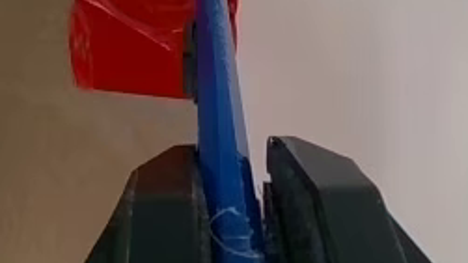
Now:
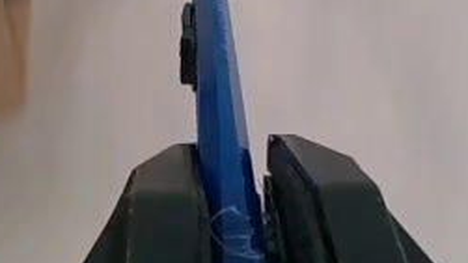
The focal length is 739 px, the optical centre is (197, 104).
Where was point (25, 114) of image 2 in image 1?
out of view
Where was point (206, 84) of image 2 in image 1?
on the gripper
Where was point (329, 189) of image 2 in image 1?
on the gripper
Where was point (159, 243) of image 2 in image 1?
on the gripper
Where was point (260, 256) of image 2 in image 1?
on the gripper
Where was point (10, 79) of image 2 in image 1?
out of view
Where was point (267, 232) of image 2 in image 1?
on the gripper
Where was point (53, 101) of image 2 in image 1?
out of view
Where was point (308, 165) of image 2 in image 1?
on the gripper
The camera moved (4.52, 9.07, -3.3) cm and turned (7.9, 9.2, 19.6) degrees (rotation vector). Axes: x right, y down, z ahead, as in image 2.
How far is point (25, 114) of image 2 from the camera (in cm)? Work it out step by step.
Match in image 1: out of view, so can't triangulate
Depth ≈ 22.9 cm
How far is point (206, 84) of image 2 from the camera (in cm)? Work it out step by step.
Match in image 1: it moves with the camera, so can't triangulate
Depth ≈ 10.0 cm
